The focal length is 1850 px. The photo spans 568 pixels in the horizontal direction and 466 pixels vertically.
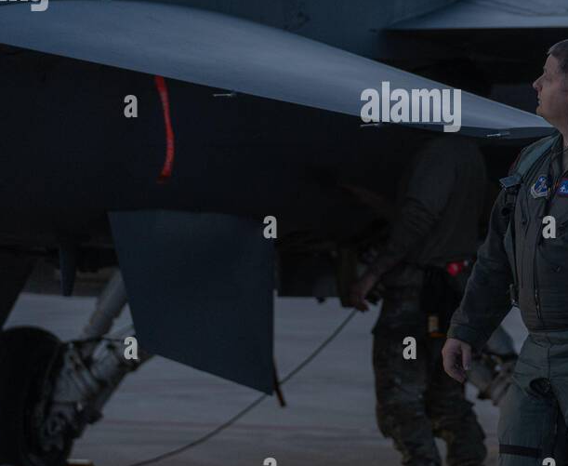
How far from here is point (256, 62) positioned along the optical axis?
21.5ft

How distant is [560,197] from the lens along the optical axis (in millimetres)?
5415

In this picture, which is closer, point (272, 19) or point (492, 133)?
point (492, 133)

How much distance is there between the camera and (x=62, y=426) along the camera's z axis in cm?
929

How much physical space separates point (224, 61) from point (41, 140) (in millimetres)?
1013

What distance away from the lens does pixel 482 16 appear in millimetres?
8329

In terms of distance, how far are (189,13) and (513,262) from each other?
2063mm

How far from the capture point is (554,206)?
5425 mm

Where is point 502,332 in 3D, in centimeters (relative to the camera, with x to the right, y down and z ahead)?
(105, 48, 884)

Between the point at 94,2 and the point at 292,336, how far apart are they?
8671 mm

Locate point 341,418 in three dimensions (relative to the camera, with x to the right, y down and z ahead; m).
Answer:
(0.35, 1.12, 11.27)

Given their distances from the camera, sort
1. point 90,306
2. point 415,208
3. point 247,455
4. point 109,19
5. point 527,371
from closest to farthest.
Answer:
point 527,371
point 109,19
point 415,208
point 247,455
point 90,306

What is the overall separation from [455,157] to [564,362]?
262cm

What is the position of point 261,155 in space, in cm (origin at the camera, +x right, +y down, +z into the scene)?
(-9, -32, 773)

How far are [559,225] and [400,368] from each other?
2713 mm

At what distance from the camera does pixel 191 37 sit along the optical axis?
6705 mm

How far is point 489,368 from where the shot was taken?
8.96m

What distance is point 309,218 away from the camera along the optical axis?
823cm

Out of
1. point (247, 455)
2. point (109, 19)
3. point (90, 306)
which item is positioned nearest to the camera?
point (109, 19)

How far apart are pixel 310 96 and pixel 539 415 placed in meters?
1.48

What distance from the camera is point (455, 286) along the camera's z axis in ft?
26.4

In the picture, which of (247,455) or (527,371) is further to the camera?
(247,455)

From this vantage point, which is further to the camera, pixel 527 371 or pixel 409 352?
pixel 409 352
